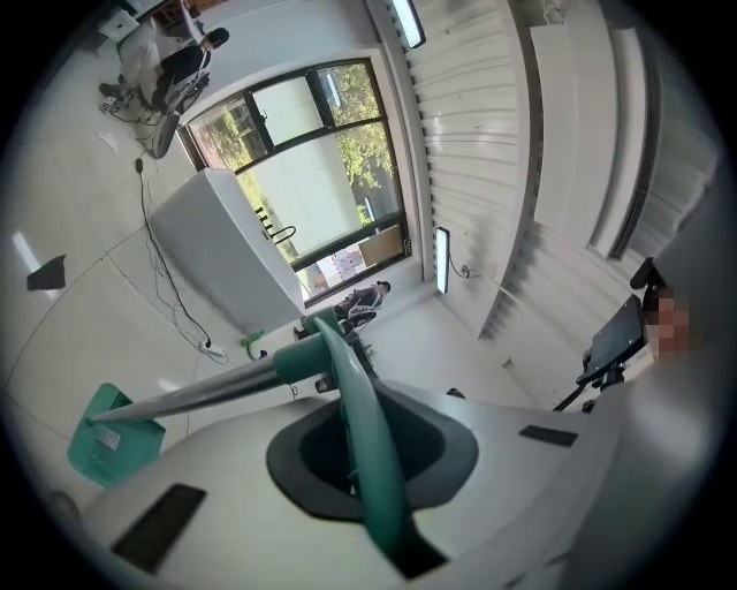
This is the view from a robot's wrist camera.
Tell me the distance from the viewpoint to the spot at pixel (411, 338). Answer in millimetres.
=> 5430
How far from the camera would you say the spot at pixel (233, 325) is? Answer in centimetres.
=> 204.1
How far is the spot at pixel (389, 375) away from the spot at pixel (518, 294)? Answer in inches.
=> 155.6
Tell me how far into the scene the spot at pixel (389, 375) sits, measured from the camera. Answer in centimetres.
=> 482.3
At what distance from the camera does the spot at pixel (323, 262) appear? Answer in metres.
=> 4.956
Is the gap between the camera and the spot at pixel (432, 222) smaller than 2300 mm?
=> No.
